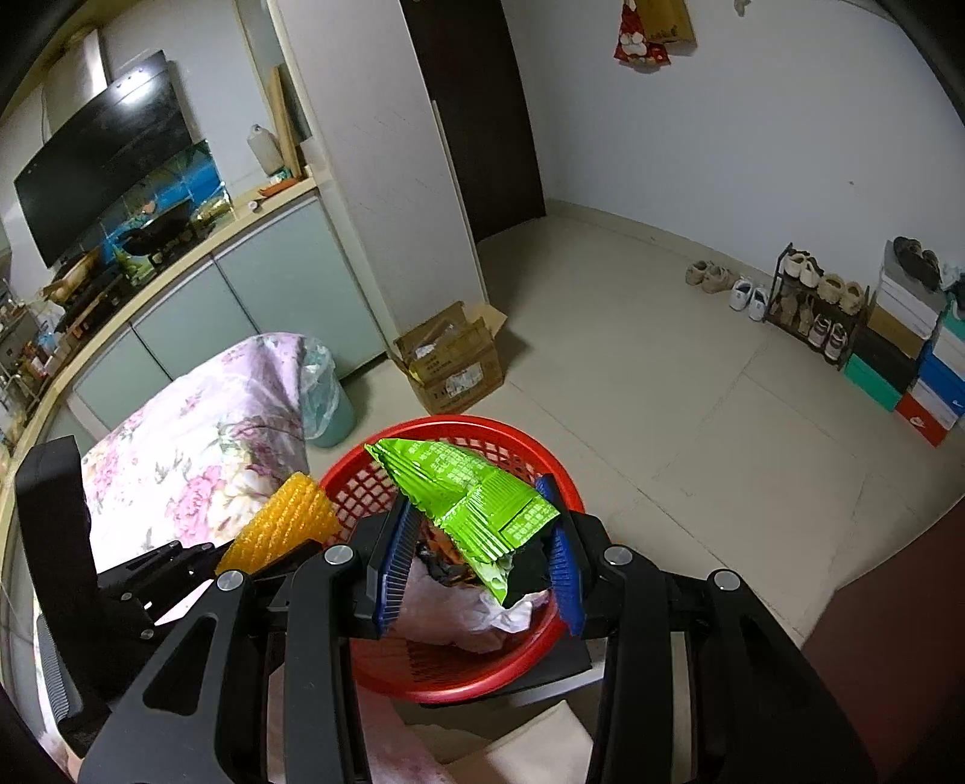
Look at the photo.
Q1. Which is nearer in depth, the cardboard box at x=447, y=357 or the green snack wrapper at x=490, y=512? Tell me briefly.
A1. The green snack wrapper is closest.

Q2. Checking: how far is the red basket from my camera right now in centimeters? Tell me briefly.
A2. Looks like 19.5 centimetres.

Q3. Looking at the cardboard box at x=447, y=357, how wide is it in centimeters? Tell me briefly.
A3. About 29.6 centimetres across.

